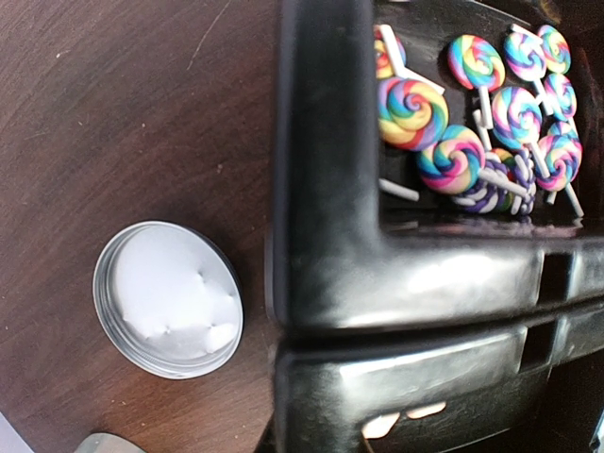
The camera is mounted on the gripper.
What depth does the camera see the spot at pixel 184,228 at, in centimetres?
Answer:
Estimated at 14.5 centimetres.
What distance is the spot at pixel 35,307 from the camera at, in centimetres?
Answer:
15.8 centimetres from the camera.
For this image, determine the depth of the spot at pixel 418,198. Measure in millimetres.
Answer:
I'd say 108 millimetres.
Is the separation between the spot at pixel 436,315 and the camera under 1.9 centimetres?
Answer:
no
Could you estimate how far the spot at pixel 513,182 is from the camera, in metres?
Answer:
Depth: 0.106 metres.
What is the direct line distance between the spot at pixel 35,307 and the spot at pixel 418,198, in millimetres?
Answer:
Estimated: 240 millimetres.
